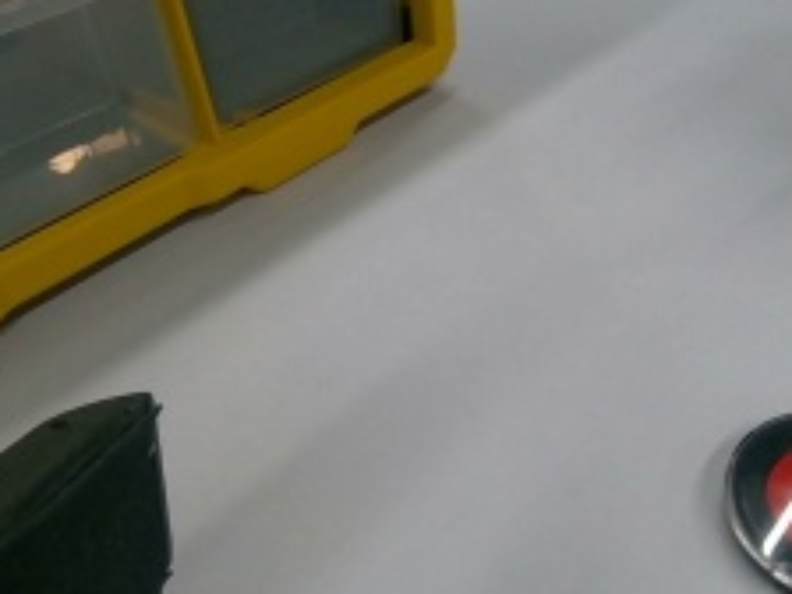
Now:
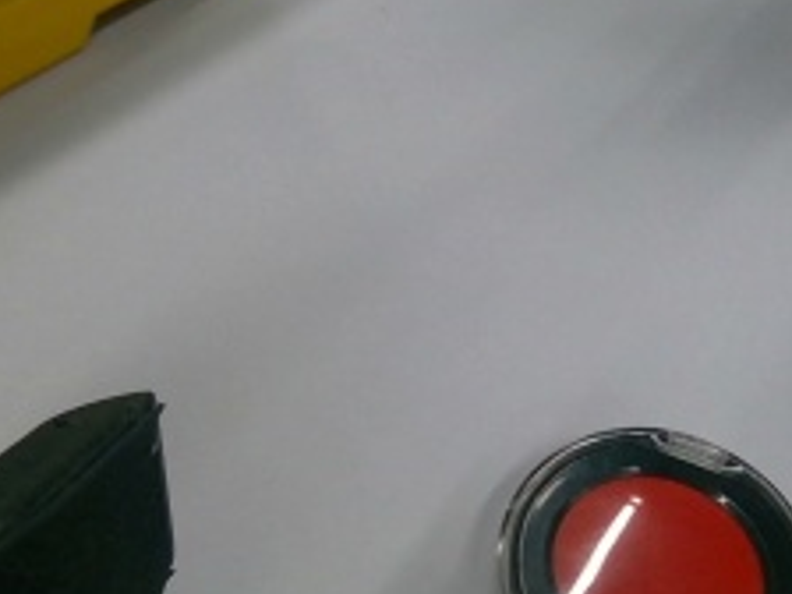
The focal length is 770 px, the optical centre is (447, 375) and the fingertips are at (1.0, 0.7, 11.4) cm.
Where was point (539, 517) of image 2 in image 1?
[752, 470]
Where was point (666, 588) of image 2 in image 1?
out of view
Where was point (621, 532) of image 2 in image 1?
out of view
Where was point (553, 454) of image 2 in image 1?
[755, 429]
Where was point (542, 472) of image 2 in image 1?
[749, 440]
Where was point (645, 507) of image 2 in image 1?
out of view
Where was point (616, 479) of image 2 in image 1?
out of view
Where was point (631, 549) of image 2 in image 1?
out of view
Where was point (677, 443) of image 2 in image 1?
out of view
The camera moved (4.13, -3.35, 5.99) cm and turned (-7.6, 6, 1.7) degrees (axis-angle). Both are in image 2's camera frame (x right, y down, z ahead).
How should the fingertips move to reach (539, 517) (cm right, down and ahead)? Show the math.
Same point in image 1: (752, 470)
Lens distortion: small
Without the rotation = (752, 470) rotated by (7.6, -6, -1.7) degrees = (661, 358)
Disparity in y = 358 - 517 = -159 px
Pixels from centre = 358 - 375 = -17 px
Depth = (focal length · move down - pixels from centre · move ahead) / disparity = (770 · (-3.35) - (-17) · 5.99) / (-159) = (-2579.5 - (-101.83)) / (-159) = -2477.67 / (-159) = 15.6 cm
Right of the camera = (x - centre x) · depth / focal length = (539 - 447) · 15.6 / 770 = 1.9 cm
Down from the camera = (y - centre y) · depth / focal length = (517 - 375) · 15.6 / 770 = 2.9 cm
From the fingertips = (right, down, depth) - fingertips = (1.9, 2.9, 15.6) - (1.0, 0.7, 11.4) = (0.9, 2.2, 4.2) cm
If I closed now, would that point be between the fingertips? no
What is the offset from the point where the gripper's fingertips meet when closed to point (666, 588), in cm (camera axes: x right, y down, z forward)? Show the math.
Same point in image 1: out of view, so can't triangulate
Estimated depth ≈ 14.4 cm
Right of the camera = (x - centre x) · depth / focal length = (666 - 447) · 14.4 / 770 = 4.1 cm
Down from the camera = (y - centre y) · depth / focal length = (588 - 375) · 14.4 / 770 = 4.0 cm
From the fingertips = (right, down, depth) - fingertips = (4.1, 4.0, 14.4) - (1.0, 0.7, 11.4) = (3.1, 3.3, 3.0) cm
If I closed now, would that point be between the fingertips? no
